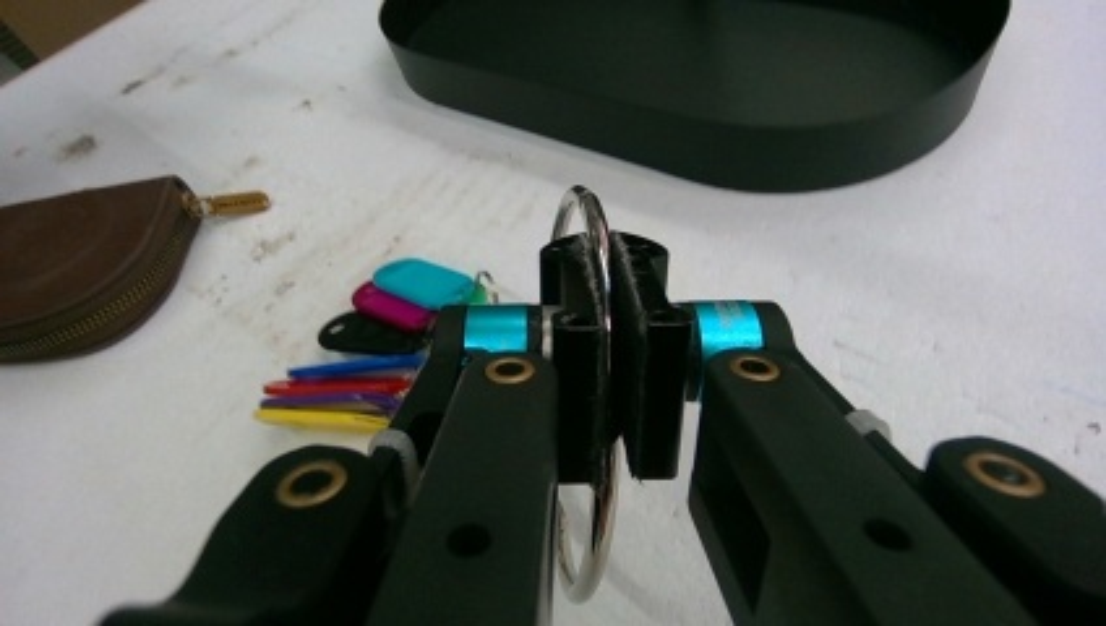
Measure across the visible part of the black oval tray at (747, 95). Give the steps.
Real size ≈ 23.5 cm
Edge pixels: (423, 95), (974, 95)
Apparent size = 974 − 423 = 551 px
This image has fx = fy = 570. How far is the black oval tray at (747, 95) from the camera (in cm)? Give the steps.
Distance = focal length × real size ÷ apparent size = 570 × 23.5 ÷ 551 = 24.3 cm
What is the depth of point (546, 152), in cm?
25.2
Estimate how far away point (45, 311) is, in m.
0.22
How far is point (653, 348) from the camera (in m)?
0.08
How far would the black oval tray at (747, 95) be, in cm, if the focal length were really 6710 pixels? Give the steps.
Distance = focal length × real size ÷ apparent size = 6710 × 23.5 ÷ 551 = 286.2 cm
